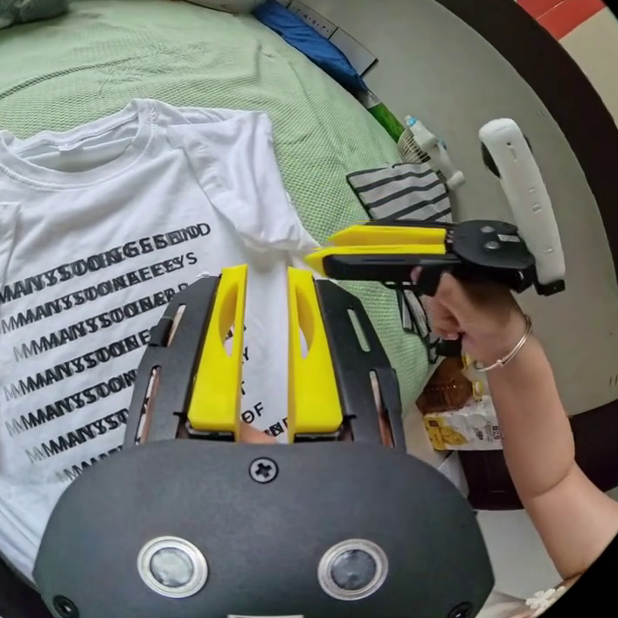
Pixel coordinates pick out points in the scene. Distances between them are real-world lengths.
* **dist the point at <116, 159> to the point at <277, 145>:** 12.9 inches
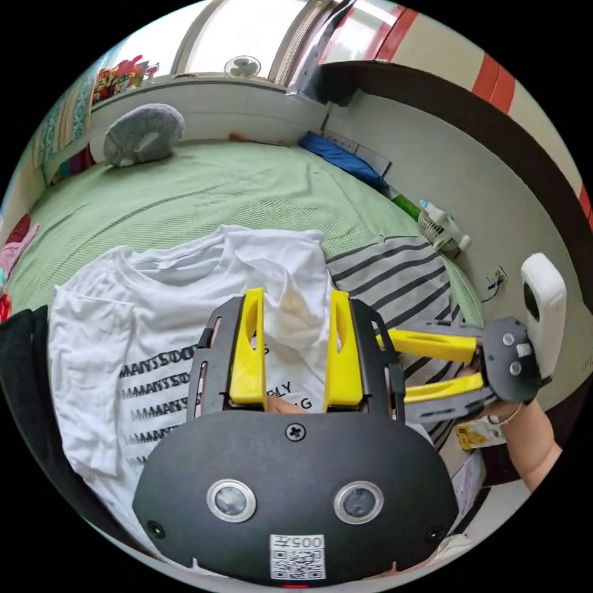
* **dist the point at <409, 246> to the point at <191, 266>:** 20.4 inches
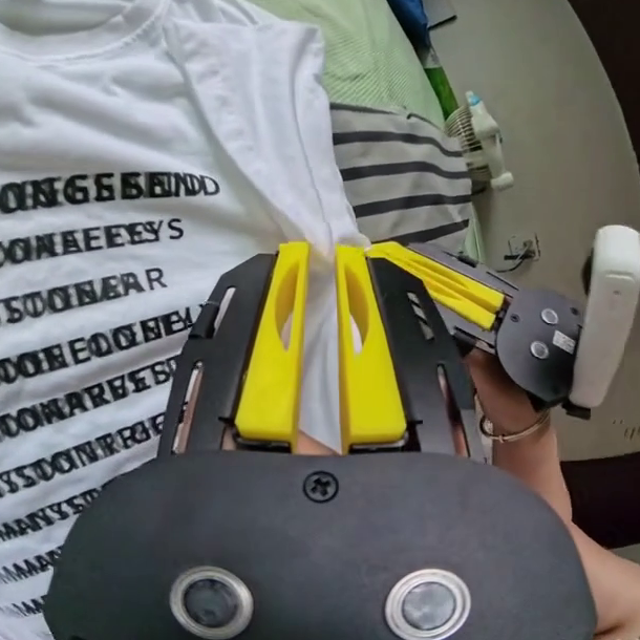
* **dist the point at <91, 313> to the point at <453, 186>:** 21.8 inches
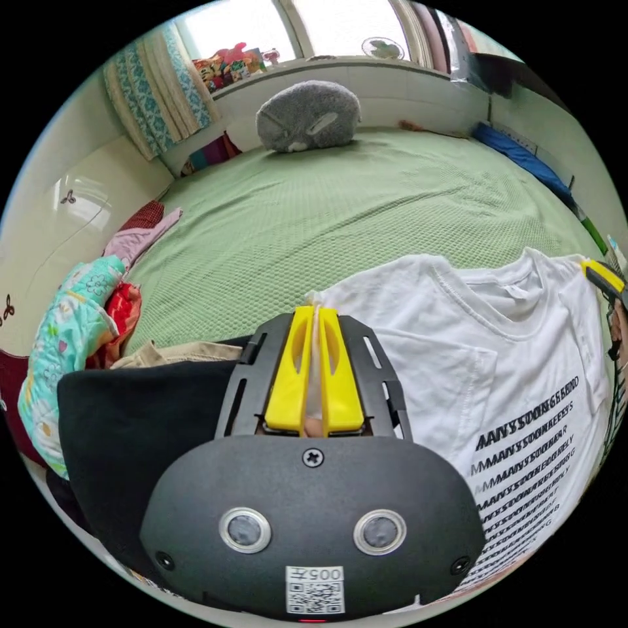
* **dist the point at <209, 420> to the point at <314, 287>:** 8.5 inches
